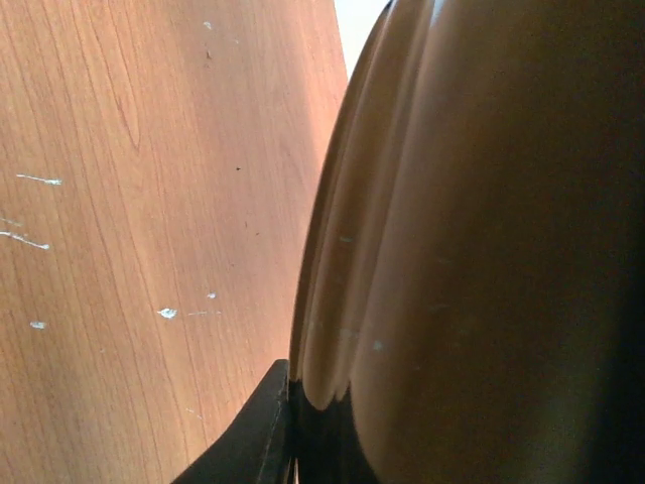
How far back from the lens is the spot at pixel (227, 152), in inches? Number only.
11.9
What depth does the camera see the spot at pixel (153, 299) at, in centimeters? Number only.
22.9
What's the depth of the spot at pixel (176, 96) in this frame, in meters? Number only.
0.264
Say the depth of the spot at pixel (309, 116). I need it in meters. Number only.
0.434
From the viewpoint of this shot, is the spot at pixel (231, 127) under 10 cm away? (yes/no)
No
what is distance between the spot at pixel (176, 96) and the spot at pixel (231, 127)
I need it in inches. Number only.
2.1
